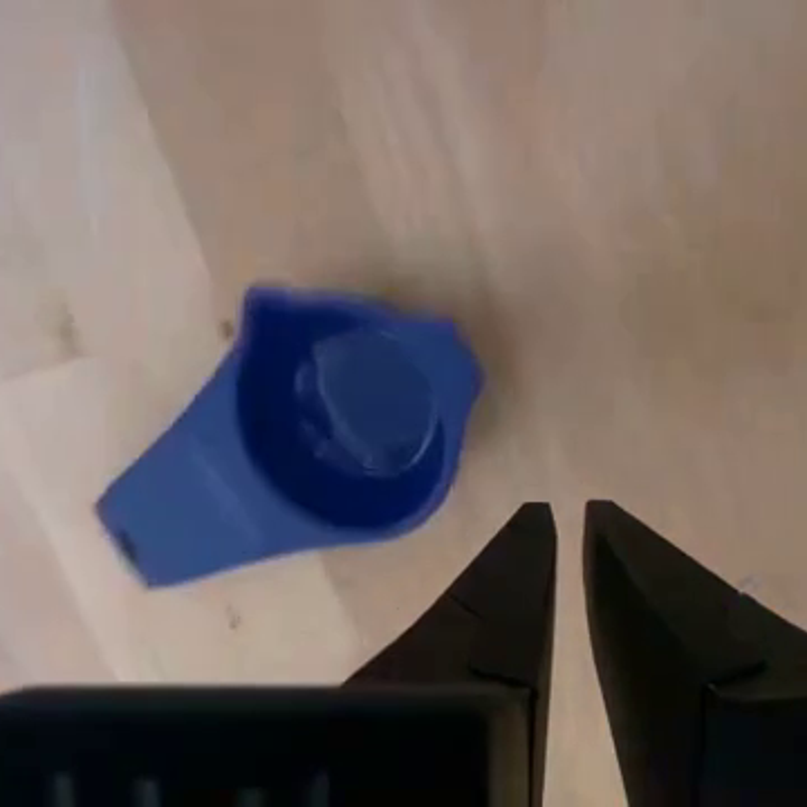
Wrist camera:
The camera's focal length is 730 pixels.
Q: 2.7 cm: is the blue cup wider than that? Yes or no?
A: Yes.
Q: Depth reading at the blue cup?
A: 16.0 cm.
